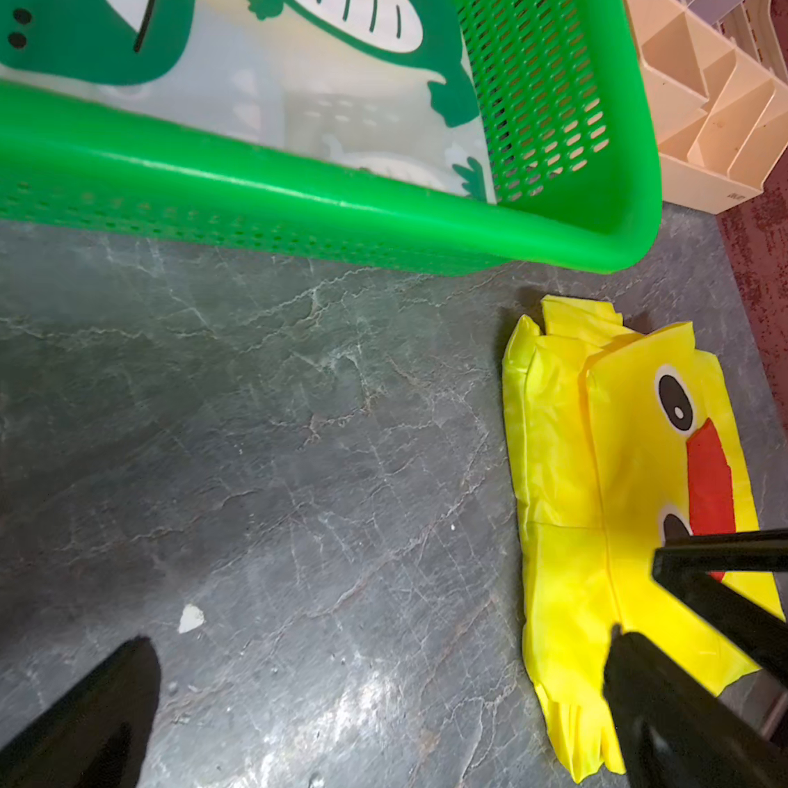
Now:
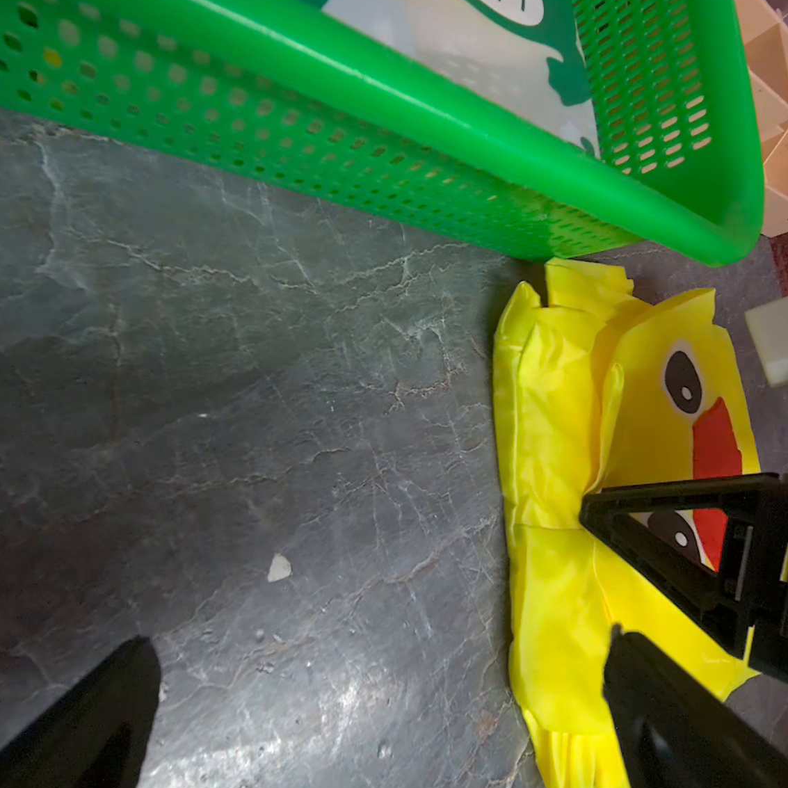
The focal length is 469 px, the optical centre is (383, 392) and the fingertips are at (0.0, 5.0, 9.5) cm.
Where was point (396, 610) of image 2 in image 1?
[322, 643]
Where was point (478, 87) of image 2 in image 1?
[353, 128]
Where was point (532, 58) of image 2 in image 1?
[411, 85]
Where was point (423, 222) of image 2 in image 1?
[329, 256]
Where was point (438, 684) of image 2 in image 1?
[370, 710]
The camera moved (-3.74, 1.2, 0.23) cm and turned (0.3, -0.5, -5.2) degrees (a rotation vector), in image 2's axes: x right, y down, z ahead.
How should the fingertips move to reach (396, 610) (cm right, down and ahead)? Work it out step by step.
Same point in image 1: (322, 643)
Lens distortion: small
Corrected for the turn = (322, 643) rotated by (-0.3, 0.5, 5.2) degrees = (303, 639)
Shift in x = 303 - 396 = -93 px
Pixels from centre = 303 - 383 = -80 px
Depth = (focal length · move right - pixels from centre · move ahead) / shift = (469 · (-3.74) - (-80) · 0.23) / (-93) = (-1754.06 - (-18.4)) / (-93) = -1735.66 / (-93) = 18.7 cm
Right of the camera ≈ 0.5 cm
Down from the camera ≈ 8.1 cm
Offset = (right, down, depth) - fingertips = (0.5, 8.1, 18.7) - (0.0, 5.0, 9.5) = (0.5, 3.1, 9.2) cm
Would the fingertips close on that exact spot? no
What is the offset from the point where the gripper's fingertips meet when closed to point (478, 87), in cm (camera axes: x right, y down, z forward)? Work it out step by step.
Same point in image 1: (353, 128)
Lens distortion: small
Corrected for the turn = (353, 128) rotated by (-0.3, 0.5, 5.2) degrees = (381, 130)
Shift in x = 381 - 478 = -97 px
Pixels from centre = 381 - 383 = -2 px
Depth = (focal length · move right - pixels from centre · move ahead) / shift = (469 · (-3.74) - (-2) · 0.23) / (-97) = (-1754.06 - (-0.46)) / (-97) = -1753.6 / (-97) = 18.1 cm
Right of the camera ≈ 3.7 cm
Down from the camera ≈ -11.1 cm
Offset = (right, down, depth) - fingertips = (3.7, -11.1, 18.1) - (0.0, 5.0, 9.5) = (3.7, -16.1, 8.6) cm
Would the fingertips close on that exact spot? no
